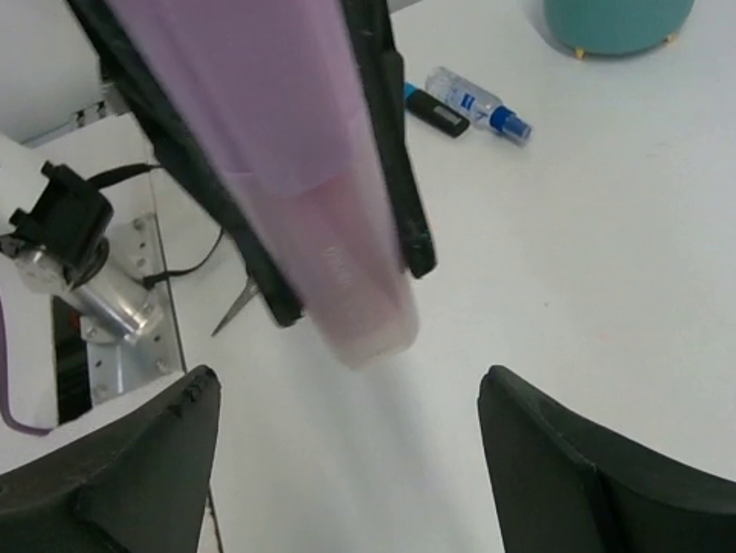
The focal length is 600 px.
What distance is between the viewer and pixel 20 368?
0.57 m

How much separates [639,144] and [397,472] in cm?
36.7

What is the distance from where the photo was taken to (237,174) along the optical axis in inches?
3.47

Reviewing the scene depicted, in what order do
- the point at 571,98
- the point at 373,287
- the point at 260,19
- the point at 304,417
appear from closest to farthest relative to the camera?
the point at 260,19, the point at 373,287, the point at 304,417, the point at 571,98

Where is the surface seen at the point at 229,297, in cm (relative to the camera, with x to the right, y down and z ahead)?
(-13.1, 2.0, 56.5)

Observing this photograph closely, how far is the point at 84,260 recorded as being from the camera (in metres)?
0.47

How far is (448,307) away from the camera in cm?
50.7

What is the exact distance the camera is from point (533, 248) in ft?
1.71

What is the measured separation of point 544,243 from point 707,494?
466mm

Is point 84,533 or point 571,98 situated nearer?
point 84,533

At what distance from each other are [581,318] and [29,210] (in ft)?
1.39

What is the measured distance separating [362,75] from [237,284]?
0.47 meters

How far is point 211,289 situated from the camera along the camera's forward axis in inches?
22.64

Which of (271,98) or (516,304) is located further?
(516,304)

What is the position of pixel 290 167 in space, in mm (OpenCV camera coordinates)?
(-11, -16, 87)

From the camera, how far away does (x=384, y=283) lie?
0.12 meters

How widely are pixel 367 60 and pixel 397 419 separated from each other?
380mm

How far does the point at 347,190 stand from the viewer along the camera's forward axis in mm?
95

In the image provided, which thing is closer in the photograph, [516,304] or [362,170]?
[362,170]

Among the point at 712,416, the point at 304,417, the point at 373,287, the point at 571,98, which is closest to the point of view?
the point at 373,287

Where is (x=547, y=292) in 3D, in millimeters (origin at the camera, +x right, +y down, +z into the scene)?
(146, 13, 494)

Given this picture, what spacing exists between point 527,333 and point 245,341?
0.24 meters

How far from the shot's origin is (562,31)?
0.62 meters
